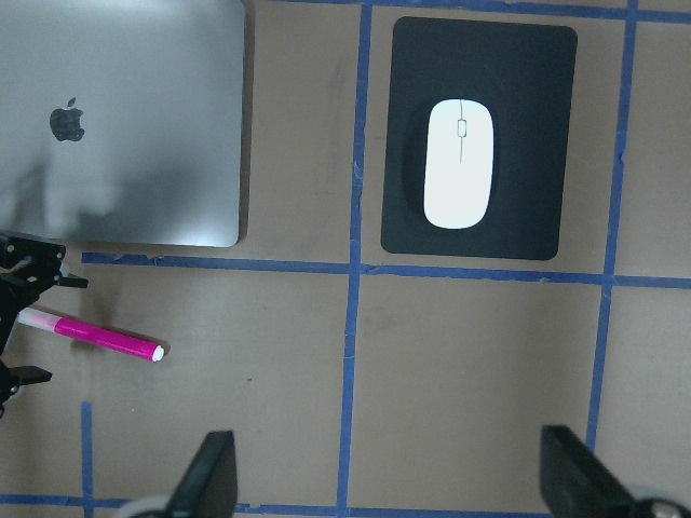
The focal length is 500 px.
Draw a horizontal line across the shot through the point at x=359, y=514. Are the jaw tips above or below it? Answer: above
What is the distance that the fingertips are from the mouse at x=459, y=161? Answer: 32.0 cm
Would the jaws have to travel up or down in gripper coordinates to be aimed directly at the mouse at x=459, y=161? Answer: up
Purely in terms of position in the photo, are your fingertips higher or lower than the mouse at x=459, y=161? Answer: lower
